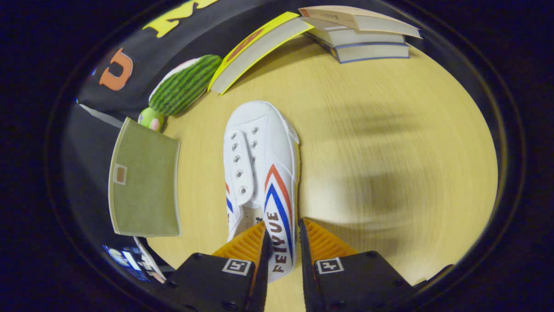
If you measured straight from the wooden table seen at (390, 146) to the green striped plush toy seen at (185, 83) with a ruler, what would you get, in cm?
That's roughly 45.2 cm.
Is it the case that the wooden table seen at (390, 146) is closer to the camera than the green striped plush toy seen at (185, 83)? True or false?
true
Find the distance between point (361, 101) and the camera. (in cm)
Around 15.8 cm.
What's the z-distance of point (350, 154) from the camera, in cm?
Estimated at 14.9 cm.
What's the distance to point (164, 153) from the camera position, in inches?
Its depth is about 10.9 in.
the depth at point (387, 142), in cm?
Estimated at 13.2 cm.
